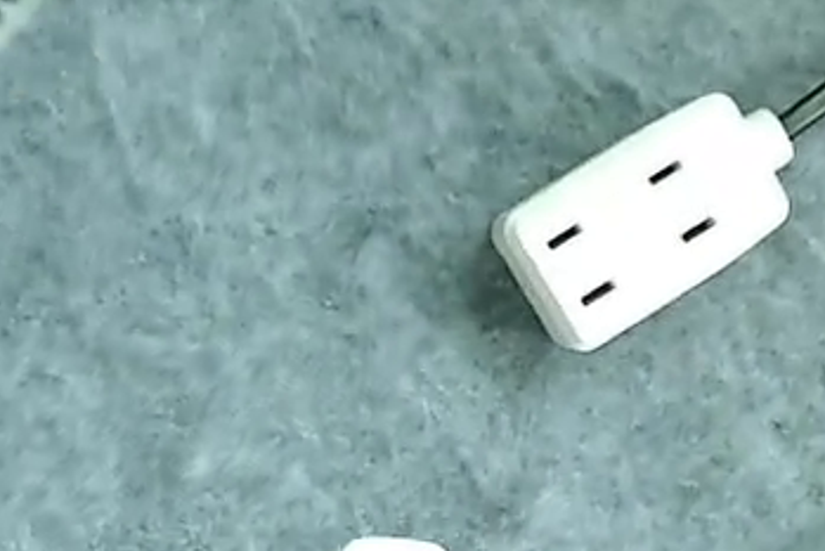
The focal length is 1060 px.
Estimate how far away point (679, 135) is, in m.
0.193
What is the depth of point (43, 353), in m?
0.204
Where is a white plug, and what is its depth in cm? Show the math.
Pixel: (665, 206)
Edge pixels: (525, 295), (787, 135)
Apparent span = sqrt((787 - 525)^2 + (295 - 135)^2) = 307 px
Physical span: about 5.9 cm
Depth = focal length * physical span / apparent span = 1060 * 5.9 / 307 = 20.4 cm
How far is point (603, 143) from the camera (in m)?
0.211
